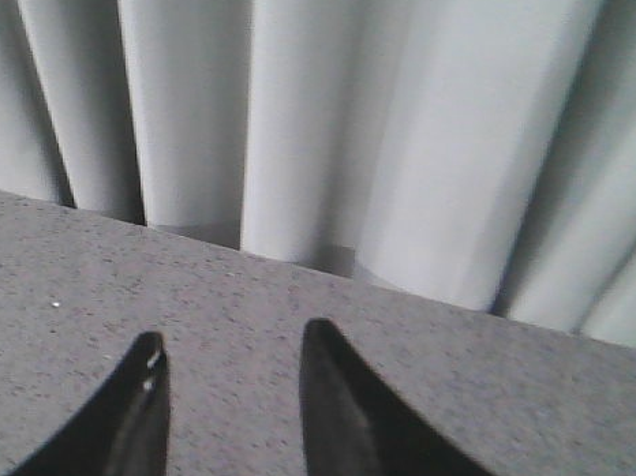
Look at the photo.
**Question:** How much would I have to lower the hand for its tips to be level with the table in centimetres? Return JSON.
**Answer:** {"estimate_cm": 27.1}

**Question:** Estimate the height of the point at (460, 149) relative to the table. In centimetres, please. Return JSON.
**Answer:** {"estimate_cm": 12.5}

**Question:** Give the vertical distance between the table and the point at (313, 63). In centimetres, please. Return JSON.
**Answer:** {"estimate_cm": 16.3}

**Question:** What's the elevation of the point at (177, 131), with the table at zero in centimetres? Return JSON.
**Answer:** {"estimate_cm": 8.3}

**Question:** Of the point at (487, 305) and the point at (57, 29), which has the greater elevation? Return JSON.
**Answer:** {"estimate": "point at (57, 29)"}

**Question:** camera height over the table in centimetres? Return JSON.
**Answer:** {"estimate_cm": 37.2}

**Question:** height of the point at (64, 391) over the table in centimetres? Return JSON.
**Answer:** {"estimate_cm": 0.0}

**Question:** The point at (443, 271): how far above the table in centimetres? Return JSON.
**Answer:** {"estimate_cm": 2.6}

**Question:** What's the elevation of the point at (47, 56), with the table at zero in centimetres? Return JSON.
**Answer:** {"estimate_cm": 14.1}

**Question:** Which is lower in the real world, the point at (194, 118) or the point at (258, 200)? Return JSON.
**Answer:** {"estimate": "point at (258, 200)"}

